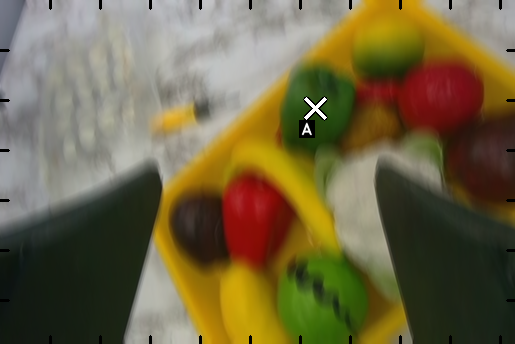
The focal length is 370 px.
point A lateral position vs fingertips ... Right 3.7 centimeters.
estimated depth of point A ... 33.1 centimeters.
